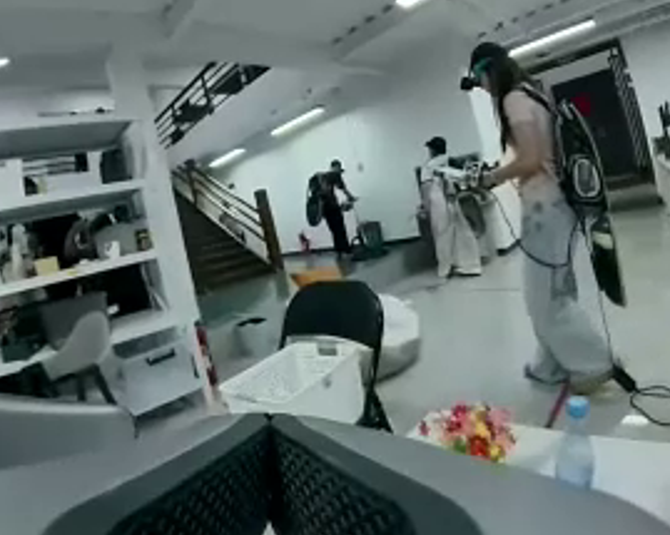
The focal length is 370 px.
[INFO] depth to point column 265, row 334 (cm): 296.9
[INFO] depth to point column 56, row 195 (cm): 159.4
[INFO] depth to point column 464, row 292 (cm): 350.7
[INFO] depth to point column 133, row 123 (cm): 209.1
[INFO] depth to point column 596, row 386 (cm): 154.1
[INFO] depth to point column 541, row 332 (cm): 159.6
